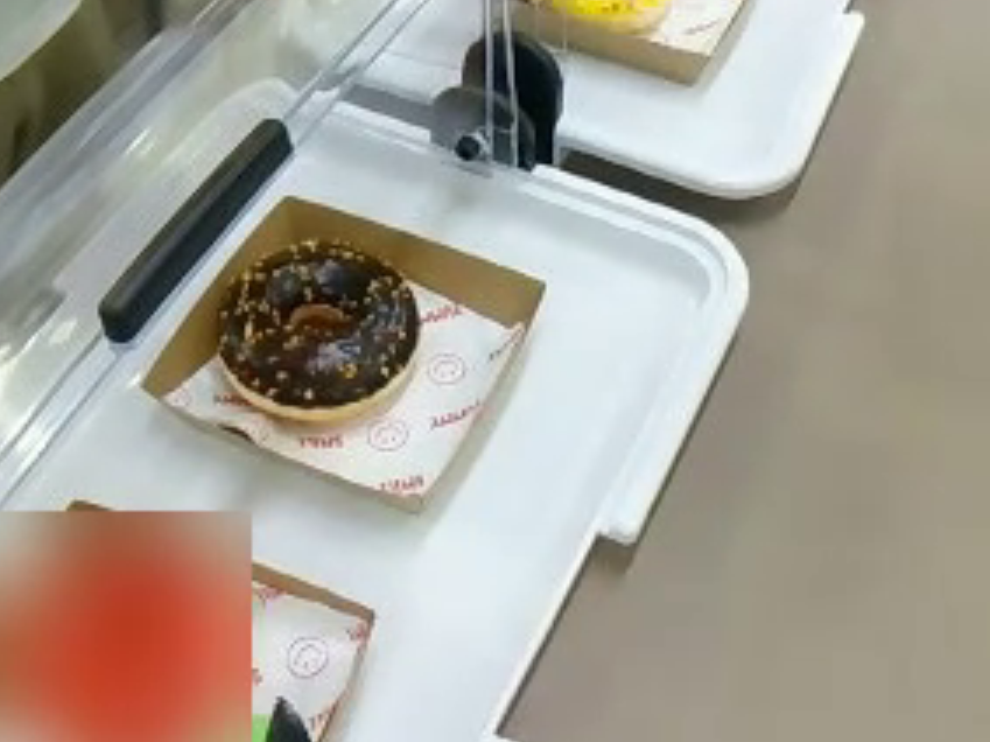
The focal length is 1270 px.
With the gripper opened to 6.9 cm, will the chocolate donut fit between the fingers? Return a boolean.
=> false
